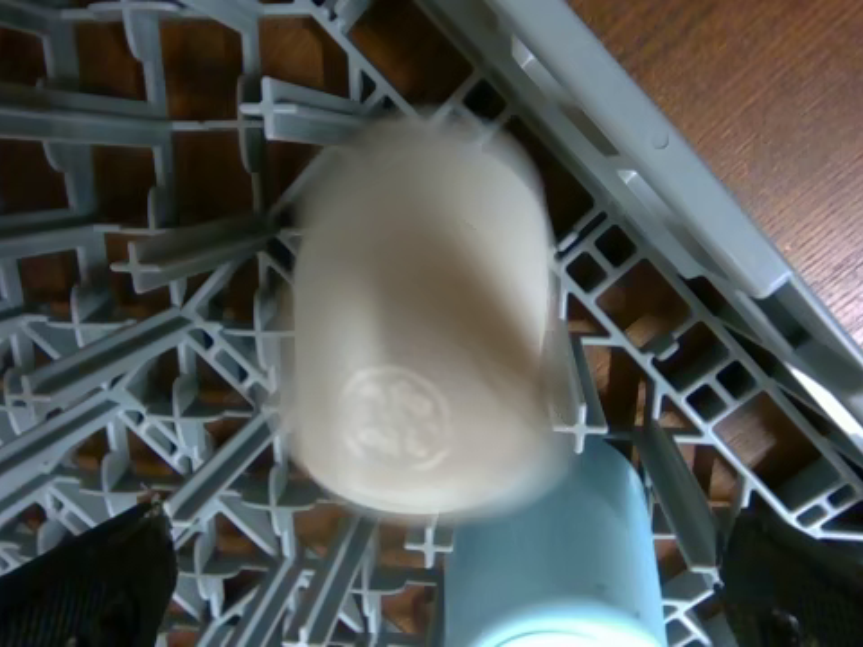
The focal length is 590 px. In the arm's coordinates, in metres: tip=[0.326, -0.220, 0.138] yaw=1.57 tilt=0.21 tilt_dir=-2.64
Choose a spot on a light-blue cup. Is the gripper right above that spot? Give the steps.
Light-blue cup: pixel (552, 547)
Where the gripper would land: (468, 423)
Error right in the image ≈ 0.022 m
Error up in the image ≈ -0.039 m
Image right, in the arm's axes = (cos(yaw), sin(yaw)) = (cos(1.57), sin(1.57)) = (0.001, 1.000)
Image up, in the arm's axes = (-sin(yaw), cos(yaw)) = (-1.000, 0.001)
Move = error right × image right + error up × image up = 0.022 × (0.001, 1.000) + (-0.039) × (-1.000, 0.001) = (0.039, 0.022) m
Goal = tip + move = (0.326, -0.220) + (0.039, 0.022) = (0.365, -0.198) m
Length of the move = √(0.039² + 0.022²) = 0.045 m
Lined up (within 0.02 m)? 0.045 ≥ 0.02, so no
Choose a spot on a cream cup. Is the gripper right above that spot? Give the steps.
Cream cup: pixel (419, 324)
Where the gripper would land: (468, 423)
Error right in the image ≈ -0.012 m
Error up in the image ≈ 0.024 m
Image right, in the arm's axes = (cos(yaw), sin(yaw)) = (cos(1.57), sin(1.57)) = (0.001, 1.000)
Image up, in the arm's axes = (-sin(yaw), cos(yaw)) = (-1.000, 0.001)
Move = error right × image right + error up × image up = -0.012 × (0.001, 1.000) + 0.024 × (-1.000, 0.001) = (-0.024, -0.012) m
Goal = tip + move = (0.326, -0.220) + (-0.024, -0.012) = (0.302, -0.232) m
Length of the move = √((-0.024)² + (-0.012)²) = 0.027 m
Lined up (within 0.02 m)? 0.027 ≥ 0.02, so no
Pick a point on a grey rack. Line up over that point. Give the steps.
Grey rack: pixel (42, 270)
Where the gripper would land: (468, 423)
Error right in the image ≈ -0.185 m
Error up in the image ≈ 0.019 m
Image right, in the arm's axes = (cos(yaw), sin(yaw)) = (cos(1.57), sin(1.57)) = (0.001, 1.000)
Image up, in the arm's axes = (-sin(yaw), cos(yaw)) = (-1.000, 0.001)
Move = error right × image right + error up × image up = -0.185 × (0.001, 1.000) + 0.019 × (-1.000, 0.001) = (-0.019, -0.185) m
Goal = tip + move = (0.326, -0.220) + (-0.019, -0.185) = (0.307, -0.405) m
Length of the move = √((-0.019)² + (-0.185)²) = 0.186 m
Already lined up (within 0.02 m)? 0.186 ≥ 0.02, so no
